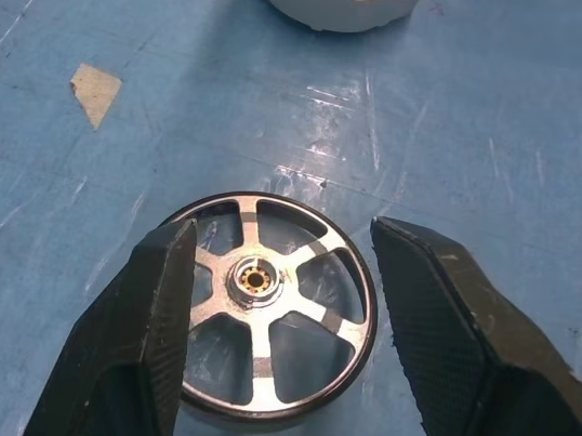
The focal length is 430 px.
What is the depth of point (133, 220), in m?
0.179
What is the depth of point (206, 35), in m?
0.218
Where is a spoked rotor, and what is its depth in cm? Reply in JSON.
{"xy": [267, 317], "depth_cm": 14.0}
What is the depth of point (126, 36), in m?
0.217
